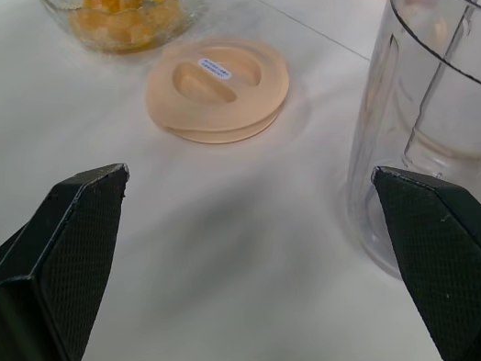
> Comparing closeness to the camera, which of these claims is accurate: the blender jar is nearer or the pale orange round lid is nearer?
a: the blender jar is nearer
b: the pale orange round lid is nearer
a
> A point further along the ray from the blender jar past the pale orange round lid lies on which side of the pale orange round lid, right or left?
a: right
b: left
b
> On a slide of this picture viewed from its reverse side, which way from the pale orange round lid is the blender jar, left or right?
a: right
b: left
b
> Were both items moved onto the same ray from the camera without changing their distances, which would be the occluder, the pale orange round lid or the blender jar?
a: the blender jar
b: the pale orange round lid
a
